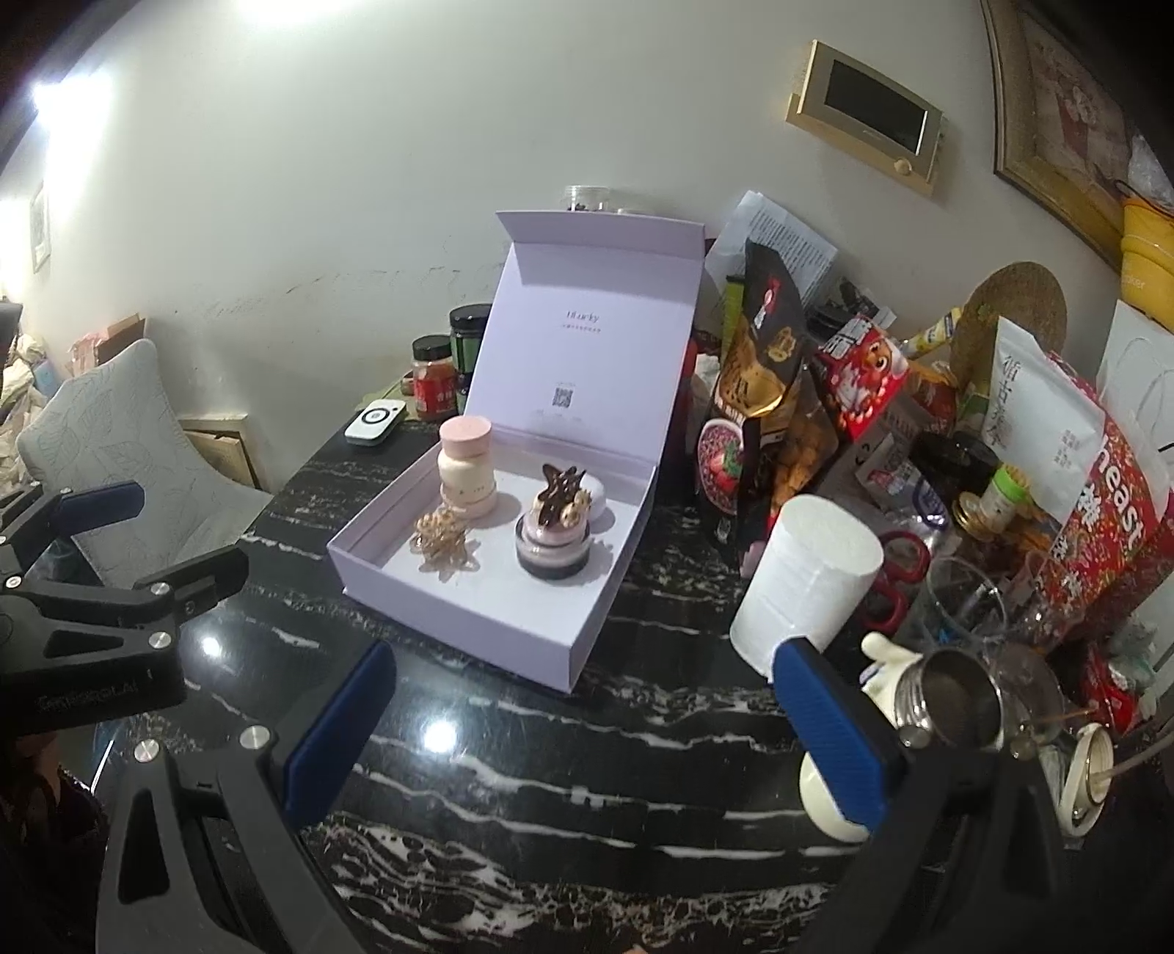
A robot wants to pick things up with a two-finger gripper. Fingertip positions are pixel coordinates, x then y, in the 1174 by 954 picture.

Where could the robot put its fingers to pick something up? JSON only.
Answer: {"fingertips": [[516, 511], [611, 506]]}

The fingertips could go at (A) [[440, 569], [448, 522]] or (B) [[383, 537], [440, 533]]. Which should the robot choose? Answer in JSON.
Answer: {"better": "A", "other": "finger_hits_object"}

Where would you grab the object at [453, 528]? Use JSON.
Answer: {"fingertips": [[410, 554], [473, 536]]}

